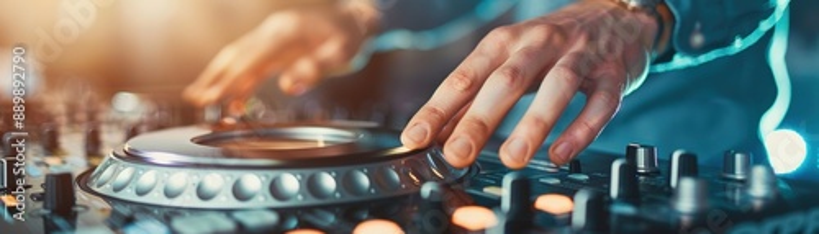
What's the range from the camera to the turntable platter? (in millimeters) Tell me briefly.
603 mm.
At what distance from the camera does pixel (x=755, y=117) appear? (in millimeters) Tell me briefly.
Roughly 742 mm.
What's the camera's distance to pixel (x=765, y=41)? (in millimeters) Tell me briefly.
728 mm or so.
Depth of pixel (x=641, y=51) from the viewer? (in millimeters) Tell me briefly.
The camera is 752 mm from pixel (x=641, y=51).
How far does the camera sit from pixel (x=818, y=17)? (in millimeters) Tell me briefly.
Around 703 mm.
